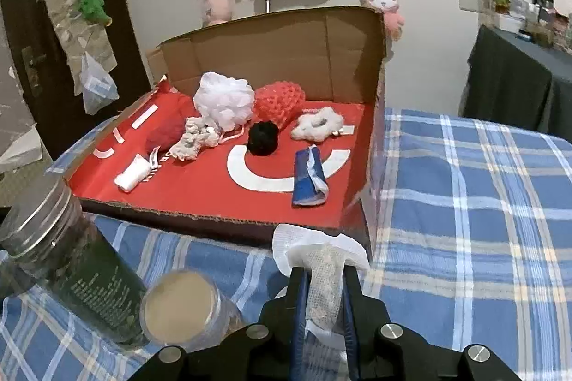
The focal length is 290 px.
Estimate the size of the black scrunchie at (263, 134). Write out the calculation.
Actual span ≈ 3.8 cm
Edges: (261, 155), (264, 121)
Span in pixels = √((264 - 261)² + (155 - 121)²) = 34 px
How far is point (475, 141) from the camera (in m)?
0.299
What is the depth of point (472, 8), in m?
0.856
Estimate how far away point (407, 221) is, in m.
0.223
